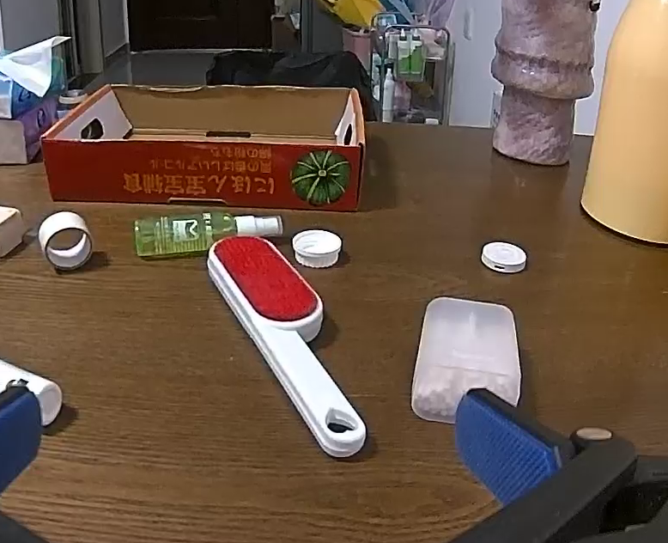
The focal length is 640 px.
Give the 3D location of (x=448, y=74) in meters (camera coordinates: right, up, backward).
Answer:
(0.435, 0.718, -2.264)

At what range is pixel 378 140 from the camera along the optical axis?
0.842 m

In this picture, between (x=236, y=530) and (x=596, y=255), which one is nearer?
(x=236, y=530)

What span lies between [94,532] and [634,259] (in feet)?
1.763

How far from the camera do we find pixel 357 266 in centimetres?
55.5

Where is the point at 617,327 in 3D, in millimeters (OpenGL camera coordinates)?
(236, -48, -492)

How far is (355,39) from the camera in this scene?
9.205ft

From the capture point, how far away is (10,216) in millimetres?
533

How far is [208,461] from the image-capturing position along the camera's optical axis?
1.155 ft

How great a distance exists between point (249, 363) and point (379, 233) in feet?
0.743

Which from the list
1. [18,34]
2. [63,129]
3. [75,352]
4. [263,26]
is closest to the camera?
[75,352]

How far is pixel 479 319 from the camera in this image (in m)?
0.422

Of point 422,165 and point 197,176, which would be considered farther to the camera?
point 422,165

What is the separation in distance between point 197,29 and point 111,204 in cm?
461.4

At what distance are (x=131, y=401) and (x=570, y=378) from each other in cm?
30.2

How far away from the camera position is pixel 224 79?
1766 millimetres

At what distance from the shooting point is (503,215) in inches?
26.01

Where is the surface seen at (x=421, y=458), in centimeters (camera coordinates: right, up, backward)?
(5.3, -11.0, -36.5)

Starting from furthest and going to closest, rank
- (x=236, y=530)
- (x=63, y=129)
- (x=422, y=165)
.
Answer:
1. (x=422, y=165)
2. (x=63, y=129)
3. (x=236, y=530)

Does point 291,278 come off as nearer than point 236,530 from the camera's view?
No

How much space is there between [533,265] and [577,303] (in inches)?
2.65

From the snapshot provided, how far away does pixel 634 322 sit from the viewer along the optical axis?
500mm

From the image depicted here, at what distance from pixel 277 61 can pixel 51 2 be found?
222.2 centimetres
